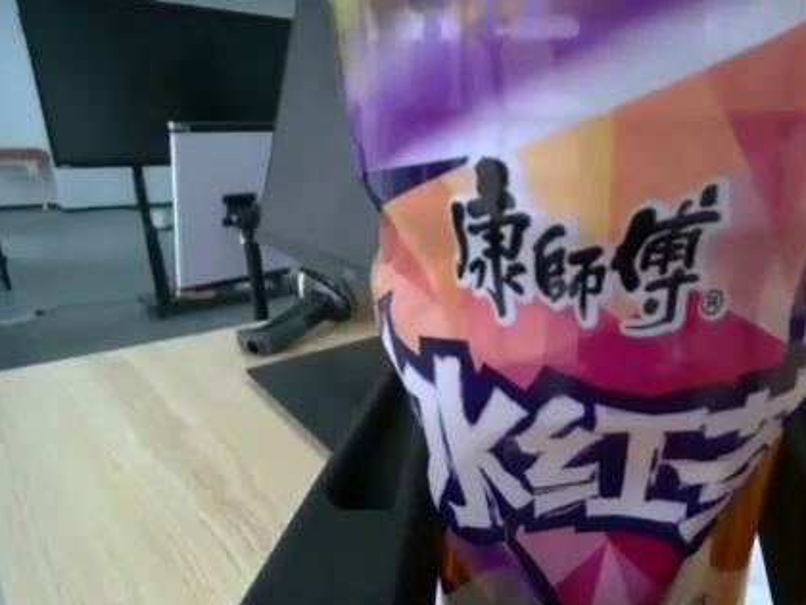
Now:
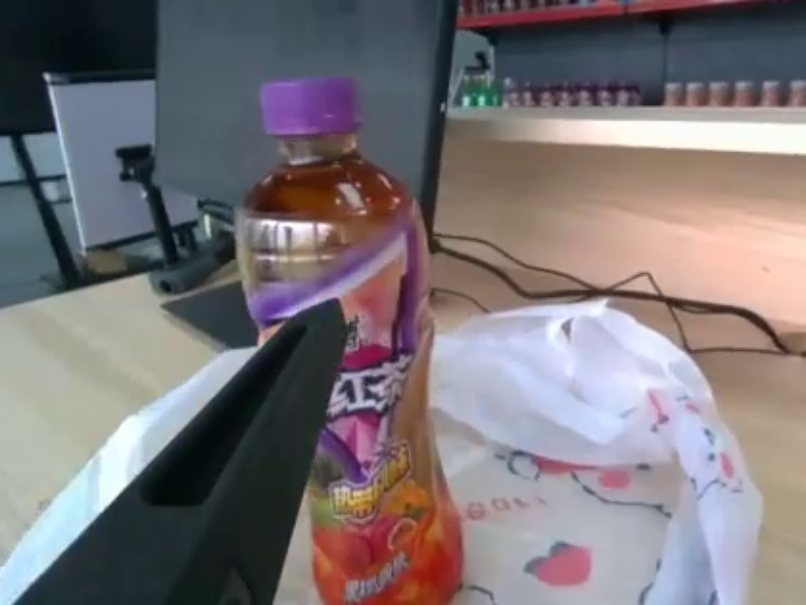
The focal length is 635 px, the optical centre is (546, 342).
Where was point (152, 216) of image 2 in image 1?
[247, 264]
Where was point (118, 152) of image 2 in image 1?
[224, 199]
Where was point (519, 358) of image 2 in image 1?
hidden
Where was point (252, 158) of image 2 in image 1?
[357, 223]
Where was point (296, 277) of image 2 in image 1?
hidden
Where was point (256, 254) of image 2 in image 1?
hidden
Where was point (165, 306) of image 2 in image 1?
[251, 372]
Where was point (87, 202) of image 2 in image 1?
[187, 245]
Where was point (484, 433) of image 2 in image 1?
out of view
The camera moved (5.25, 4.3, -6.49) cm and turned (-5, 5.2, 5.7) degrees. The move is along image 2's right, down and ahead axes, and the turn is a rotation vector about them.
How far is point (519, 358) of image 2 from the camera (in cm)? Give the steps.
Match in image 1: hidden, so can't triangulate
Estimated depth ≈ 41.0 cm
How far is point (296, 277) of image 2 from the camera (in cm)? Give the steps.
Match in image 1: hidden, so can't triangulate
Estimated depth ≈ 19.6 cm
